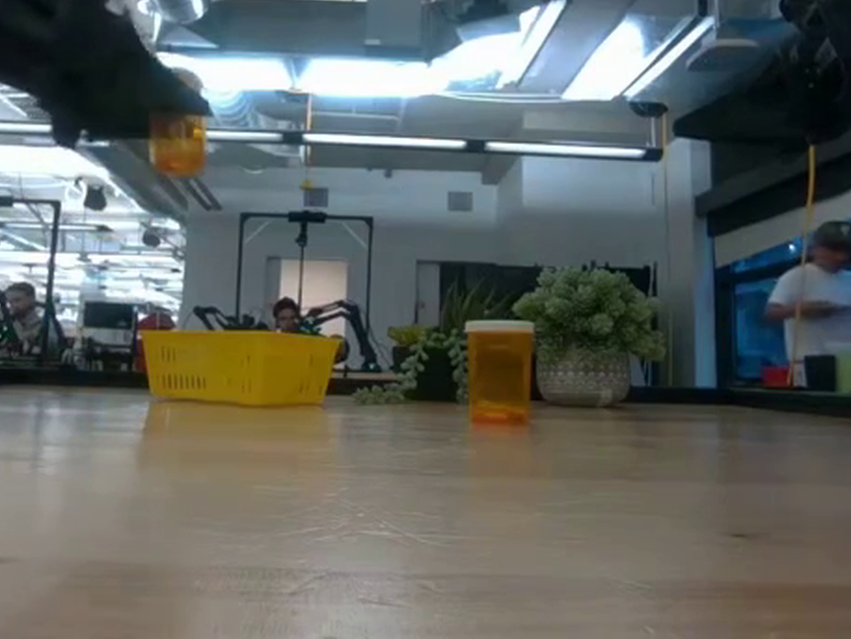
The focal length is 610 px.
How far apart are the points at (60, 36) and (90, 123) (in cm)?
12.1
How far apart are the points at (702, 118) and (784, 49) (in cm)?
6.0
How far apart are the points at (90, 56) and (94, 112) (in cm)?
11.8
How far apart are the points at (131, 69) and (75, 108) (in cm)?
7.2
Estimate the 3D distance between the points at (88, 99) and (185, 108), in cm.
8.3
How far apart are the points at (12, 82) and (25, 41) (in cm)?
3.2
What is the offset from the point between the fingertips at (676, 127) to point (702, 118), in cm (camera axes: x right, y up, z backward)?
1.0, 0.2, 1.6
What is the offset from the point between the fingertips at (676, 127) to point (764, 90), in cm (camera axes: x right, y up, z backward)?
4.1, 1.5, 3.6
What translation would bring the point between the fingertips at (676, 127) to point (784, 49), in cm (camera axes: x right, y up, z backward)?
3.9, 3.4, 5.8
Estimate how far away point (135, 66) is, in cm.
40.2
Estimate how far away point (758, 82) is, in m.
0.413
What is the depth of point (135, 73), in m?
0.402
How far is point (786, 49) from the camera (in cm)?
39.3
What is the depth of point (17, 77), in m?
0.391
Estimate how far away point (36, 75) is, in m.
0.384
